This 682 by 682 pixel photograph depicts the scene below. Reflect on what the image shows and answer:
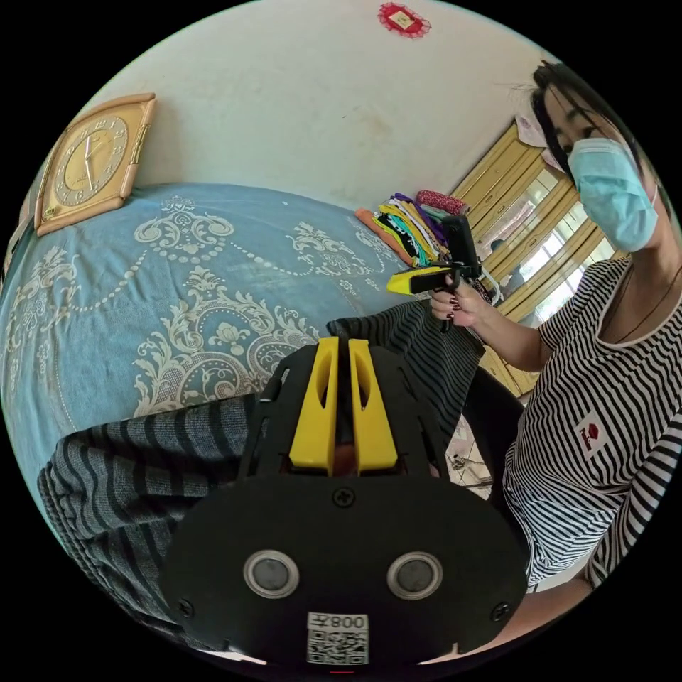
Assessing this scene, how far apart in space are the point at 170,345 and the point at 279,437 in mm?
260

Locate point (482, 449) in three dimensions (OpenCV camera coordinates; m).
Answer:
(0.450, 0.330, 0.505)

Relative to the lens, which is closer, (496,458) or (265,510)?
(265,510)

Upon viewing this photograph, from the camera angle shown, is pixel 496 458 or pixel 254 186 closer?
pixel 496 458

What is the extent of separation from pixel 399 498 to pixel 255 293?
14.69 inches

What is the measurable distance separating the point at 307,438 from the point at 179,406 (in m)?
0.22

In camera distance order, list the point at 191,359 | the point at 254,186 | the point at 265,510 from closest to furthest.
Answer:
the point at 265,510 → the point at 191,359 → the point at 254,186

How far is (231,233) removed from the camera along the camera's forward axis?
0.39m

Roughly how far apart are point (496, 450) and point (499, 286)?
1558 millimetres

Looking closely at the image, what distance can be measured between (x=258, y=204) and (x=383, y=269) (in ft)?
1.67

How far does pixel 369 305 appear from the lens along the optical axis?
51.6 cm

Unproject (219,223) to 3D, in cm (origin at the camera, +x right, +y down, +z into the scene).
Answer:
(-31.2, -31.3, 38.9)

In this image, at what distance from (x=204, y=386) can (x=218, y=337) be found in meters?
0.08

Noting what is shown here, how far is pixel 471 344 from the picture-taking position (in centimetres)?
65.3

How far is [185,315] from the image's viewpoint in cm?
24.4

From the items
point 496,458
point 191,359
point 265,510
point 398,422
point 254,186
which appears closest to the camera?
point 265,510

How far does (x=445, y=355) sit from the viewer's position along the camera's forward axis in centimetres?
48.6

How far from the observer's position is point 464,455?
1224 mm

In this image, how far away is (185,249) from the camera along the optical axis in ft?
0.98

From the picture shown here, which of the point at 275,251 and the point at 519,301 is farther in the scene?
the point at 519,301

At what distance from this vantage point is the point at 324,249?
0.57m

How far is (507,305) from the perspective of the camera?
1.38m

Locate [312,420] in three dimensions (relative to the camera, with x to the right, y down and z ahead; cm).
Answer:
(-1.2, 2.9, 7.4)
